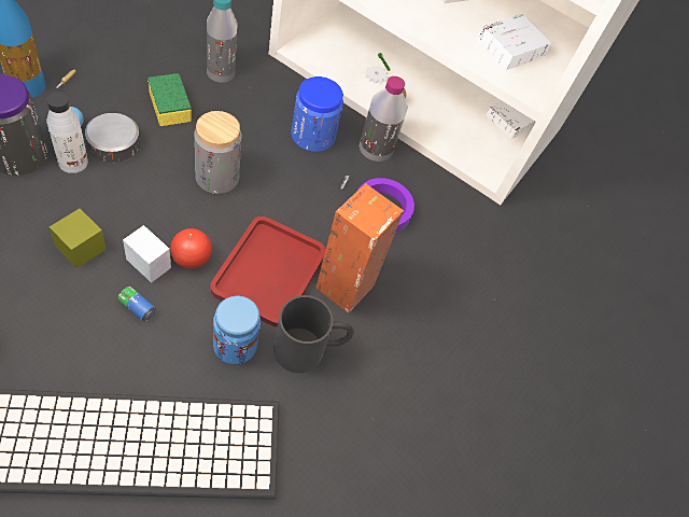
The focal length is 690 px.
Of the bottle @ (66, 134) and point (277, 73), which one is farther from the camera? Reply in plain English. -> Point (277, 73) is the more distant one.
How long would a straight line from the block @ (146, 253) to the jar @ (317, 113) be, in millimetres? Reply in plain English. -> ~368 millimeters
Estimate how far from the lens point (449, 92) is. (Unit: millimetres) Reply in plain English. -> Point (449, 92) sits about 1353 millimeters away.
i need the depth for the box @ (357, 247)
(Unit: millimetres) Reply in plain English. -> That's 939 millimeters.
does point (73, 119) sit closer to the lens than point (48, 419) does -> No.
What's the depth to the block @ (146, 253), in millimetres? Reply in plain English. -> Depth: 1008 millimeters.
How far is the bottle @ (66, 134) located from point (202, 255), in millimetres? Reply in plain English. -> Close to 280 millimeters.
